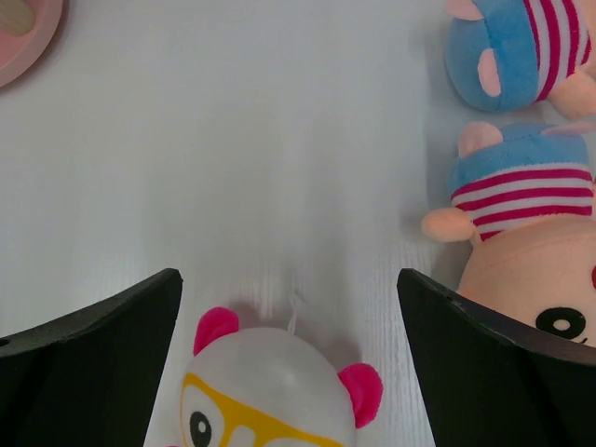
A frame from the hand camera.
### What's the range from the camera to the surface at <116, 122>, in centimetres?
The surface at <116, 122> sits about 32.3cm away.

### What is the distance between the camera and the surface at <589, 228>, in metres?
The camera is 0.200m from the surface at <589, 228>.

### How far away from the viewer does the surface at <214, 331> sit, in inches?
Approximately 10.0in.

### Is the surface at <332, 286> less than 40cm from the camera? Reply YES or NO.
YES

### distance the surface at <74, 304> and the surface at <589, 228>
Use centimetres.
Best guess: 37.2cm.

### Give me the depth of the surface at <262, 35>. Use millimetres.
Around 322mm.

